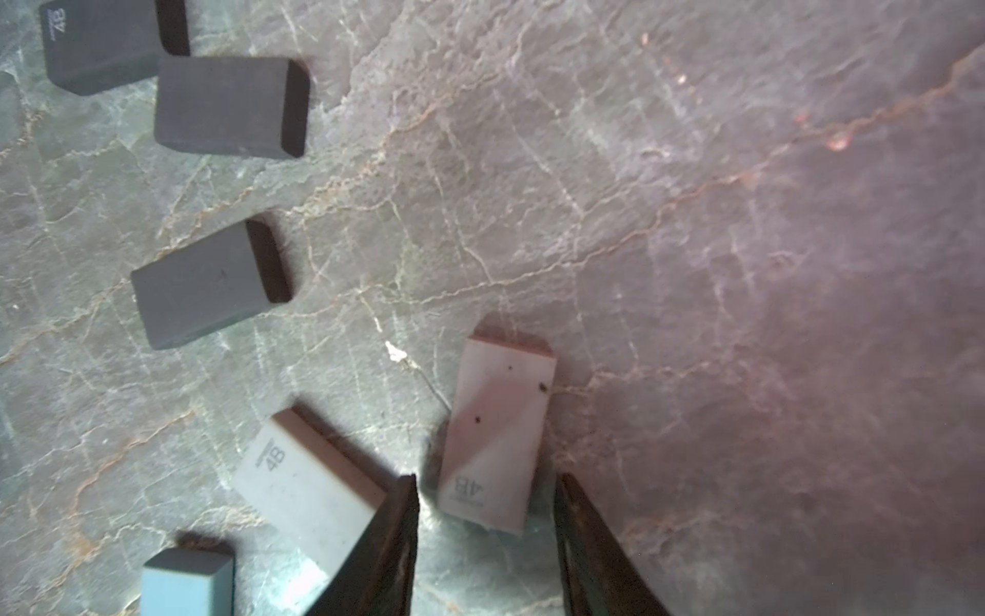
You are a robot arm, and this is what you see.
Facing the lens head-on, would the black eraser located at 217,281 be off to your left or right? right
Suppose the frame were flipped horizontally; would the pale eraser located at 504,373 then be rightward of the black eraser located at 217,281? no
